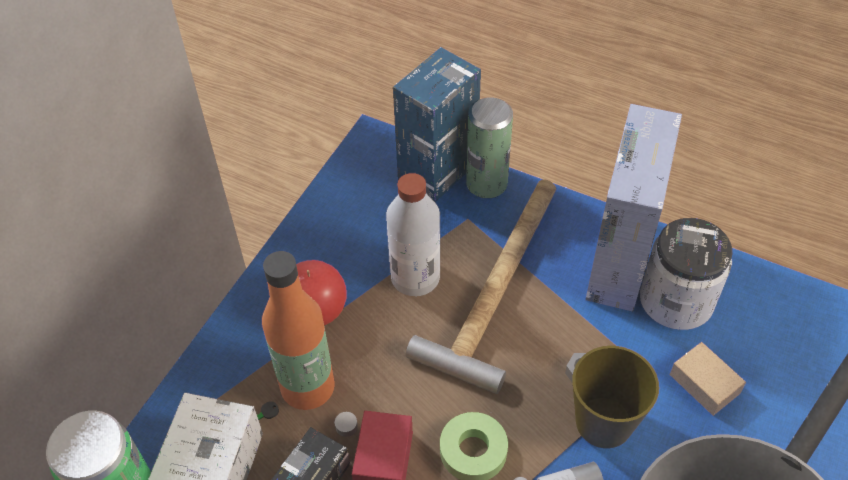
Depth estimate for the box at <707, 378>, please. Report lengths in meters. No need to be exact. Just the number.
1.05

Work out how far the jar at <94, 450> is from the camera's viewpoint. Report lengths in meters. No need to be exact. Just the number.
0.88

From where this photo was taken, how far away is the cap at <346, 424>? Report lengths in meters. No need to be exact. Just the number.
1.04

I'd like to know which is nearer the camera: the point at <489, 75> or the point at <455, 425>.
point at <455, 425>

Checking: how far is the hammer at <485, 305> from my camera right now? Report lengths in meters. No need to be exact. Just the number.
1.11

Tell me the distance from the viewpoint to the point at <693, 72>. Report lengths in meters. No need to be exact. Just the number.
2.32

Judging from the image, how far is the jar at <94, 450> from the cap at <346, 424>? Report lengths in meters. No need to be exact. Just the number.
0.26

